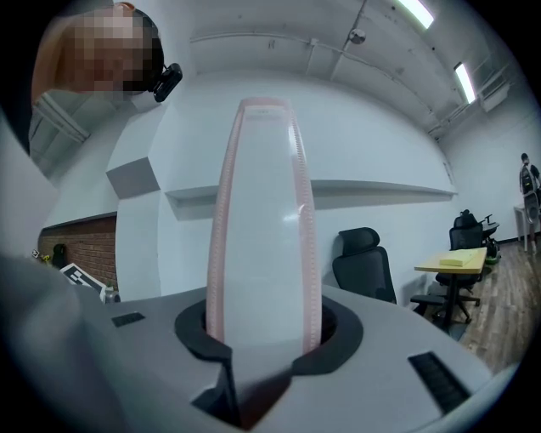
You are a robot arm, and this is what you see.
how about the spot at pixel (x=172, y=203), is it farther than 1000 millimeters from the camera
no
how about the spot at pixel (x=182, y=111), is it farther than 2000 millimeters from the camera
no
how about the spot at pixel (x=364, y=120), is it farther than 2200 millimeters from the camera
no
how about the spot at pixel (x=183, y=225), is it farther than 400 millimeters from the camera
yes
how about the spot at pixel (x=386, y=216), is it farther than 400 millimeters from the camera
yes
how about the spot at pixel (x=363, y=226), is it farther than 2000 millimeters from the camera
no
